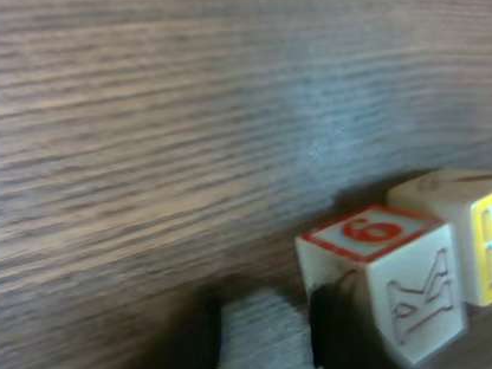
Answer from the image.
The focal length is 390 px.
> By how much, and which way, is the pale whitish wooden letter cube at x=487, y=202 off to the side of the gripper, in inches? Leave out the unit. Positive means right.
2.2
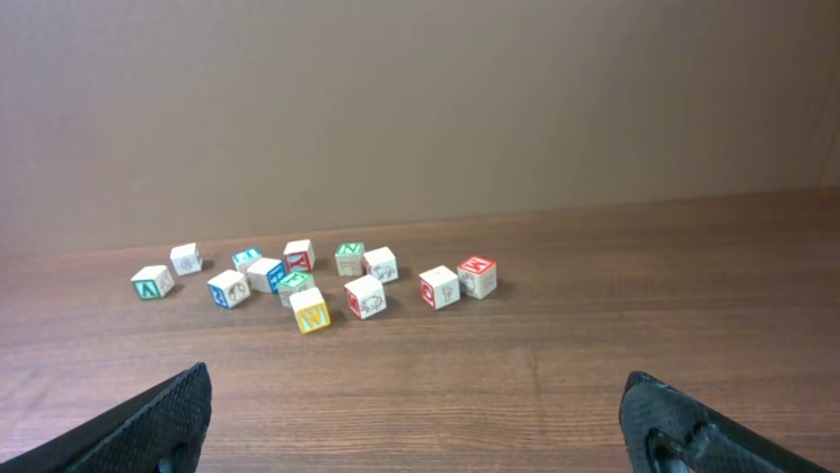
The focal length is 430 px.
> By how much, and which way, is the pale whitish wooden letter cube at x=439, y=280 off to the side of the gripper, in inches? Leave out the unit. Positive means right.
0.8
